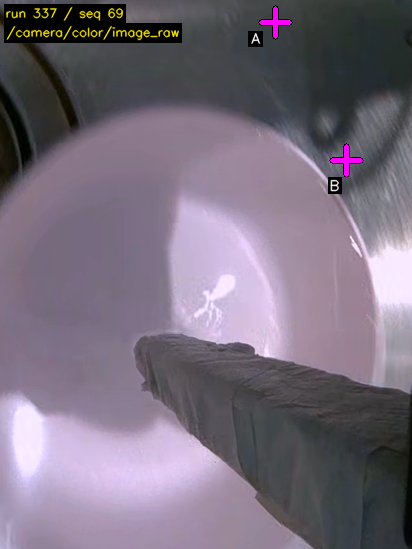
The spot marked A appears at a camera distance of 0.207 meters.
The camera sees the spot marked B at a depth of 0.224 meters.
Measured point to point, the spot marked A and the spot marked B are 0.065 meters apart.
